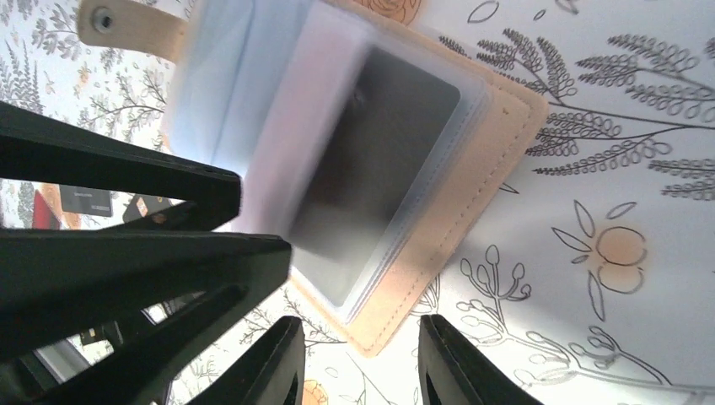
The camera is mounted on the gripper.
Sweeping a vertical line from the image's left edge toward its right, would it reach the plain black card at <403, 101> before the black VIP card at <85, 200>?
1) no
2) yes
1
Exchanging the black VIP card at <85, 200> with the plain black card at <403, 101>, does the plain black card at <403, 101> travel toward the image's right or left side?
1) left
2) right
1
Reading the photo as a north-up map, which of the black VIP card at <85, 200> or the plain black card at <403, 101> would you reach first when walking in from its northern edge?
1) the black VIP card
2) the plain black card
2
